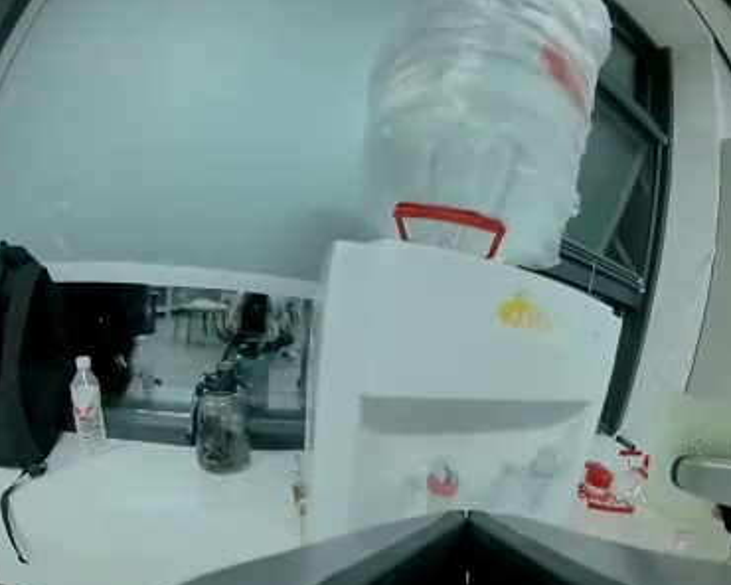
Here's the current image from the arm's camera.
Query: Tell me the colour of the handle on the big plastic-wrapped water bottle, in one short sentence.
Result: The handle is red.
Query: quick check: pixel x=498, y=147 or the taps near x=443, y=483 closer to cam?
Result: taps near x=443, y=483
Query: Less than 100 centimetres from the camera: is that where pixel x=295, y=528 is? Write 1 for yes and 0 for no.
Result: 1
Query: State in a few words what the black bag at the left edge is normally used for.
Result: Carrying personal belongings
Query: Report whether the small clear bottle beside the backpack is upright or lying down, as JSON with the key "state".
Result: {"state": "upright"}
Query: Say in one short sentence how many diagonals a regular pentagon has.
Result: A regular pentagon has five diagonals.
Query: nearer the camera? pixel x=554, y=91 or pixel x=332, y=297
Result: pixel x=332, y=297
Query: Which is further into the scene, pixel x=226, y=402 or pixel x=400, y=390?
Result: pixel x=226, y=402
